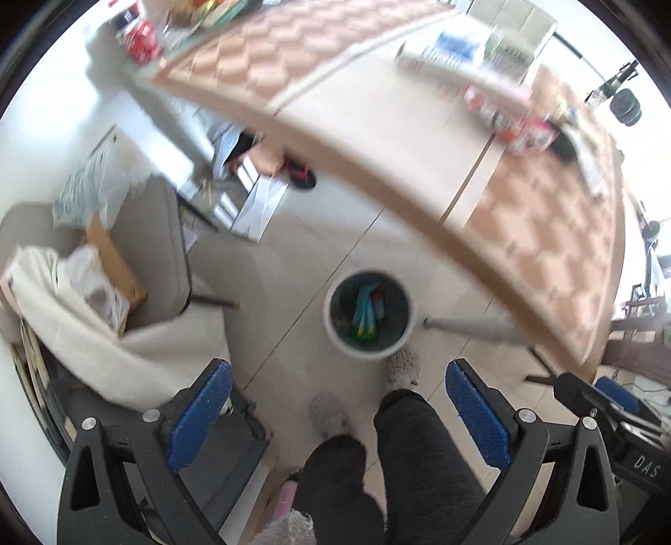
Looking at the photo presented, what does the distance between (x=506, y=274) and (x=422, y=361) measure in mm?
754

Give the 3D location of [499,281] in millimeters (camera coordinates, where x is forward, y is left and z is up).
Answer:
(222, -162, -7)

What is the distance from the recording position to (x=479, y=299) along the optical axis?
92.3 centimetres

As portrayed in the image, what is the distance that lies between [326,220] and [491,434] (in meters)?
0.95

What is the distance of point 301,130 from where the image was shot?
23.8 cm

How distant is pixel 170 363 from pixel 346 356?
0.58 meters

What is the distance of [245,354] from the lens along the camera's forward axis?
0.87m

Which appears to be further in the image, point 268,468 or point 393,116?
point 268,468

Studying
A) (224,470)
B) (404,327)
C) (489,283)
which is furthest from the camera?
(404,327)

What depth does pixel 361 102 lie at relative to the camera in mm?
244

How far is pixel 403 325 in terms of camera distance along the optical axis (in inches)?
27.59

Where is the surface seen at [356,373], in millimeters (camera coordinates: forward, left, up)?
(867, -73, -353)

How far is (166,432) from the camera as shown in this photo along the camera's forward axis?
57 millimetres

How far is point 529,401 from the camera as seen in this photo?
83.8 cm

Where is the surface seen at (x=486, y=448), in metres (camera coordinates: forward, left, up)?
(0.066, -0.054, -0.062)

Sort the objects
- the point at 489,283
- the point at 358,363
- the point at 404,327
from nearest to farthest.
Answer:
the point at 489,283 → the point at 404,327 → the point at 358,363

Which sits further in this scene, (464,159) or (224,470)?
(224,470)

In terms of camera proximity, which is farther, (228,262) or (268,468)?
(228,262)

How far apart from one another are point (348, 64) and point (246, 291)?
0.82 meters

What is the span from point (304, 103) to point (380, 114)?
8.3 cm

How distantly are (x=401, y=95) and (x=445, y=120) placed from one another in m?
0.06

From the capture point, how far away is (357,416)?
2.742 ft

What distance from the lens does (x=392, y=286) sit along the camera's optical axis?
2.343ft
